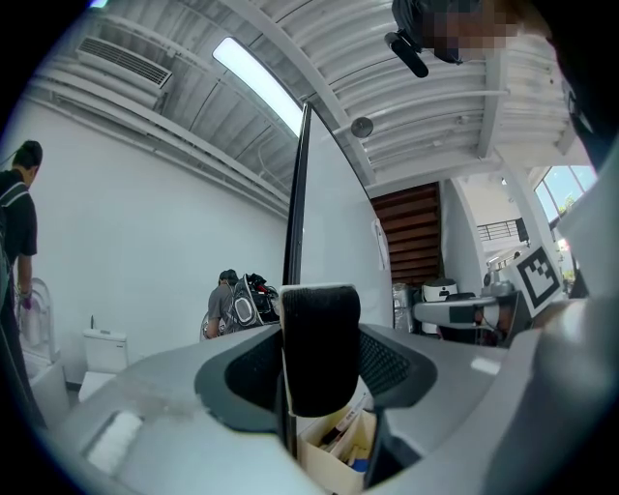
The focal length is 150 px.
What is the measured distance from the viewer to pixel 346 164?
508 mm

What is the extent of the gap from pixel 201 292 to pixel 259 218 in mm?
1357

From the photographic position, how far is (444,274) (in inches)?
102.96

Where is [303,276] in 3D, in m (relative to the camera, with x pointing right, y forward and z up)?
(-0.013, 0.193, -0.036)

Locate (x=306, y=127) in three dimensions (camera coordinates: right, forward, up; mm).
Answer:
(-15, 270, 277)

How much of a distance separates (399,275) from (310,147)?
12.140 ft

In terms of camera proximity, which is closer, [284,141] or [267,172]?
[284,141]

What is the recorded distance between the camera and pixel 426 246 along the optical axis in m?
2.529

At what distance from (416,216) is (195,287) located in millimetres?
3456

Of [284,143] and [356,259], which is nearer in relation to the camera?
[356,259]

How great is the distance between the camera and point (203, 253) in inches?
57.05

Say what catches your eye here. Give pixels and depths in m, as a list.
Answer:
- eraser (321,349): 0.080 m
- board (333,247): 0.286 m

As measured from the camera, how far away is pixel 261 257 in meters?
2.104

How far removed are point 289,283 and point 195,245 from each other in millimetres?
1786

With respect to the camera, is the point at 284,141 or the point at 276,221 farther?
the point at 276,221

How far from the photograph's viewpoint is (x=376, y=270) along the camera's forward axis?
656 mm

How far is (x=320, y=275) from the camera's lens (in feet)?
0.760

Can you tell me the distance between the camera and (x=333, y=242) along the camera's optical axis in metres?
0.290
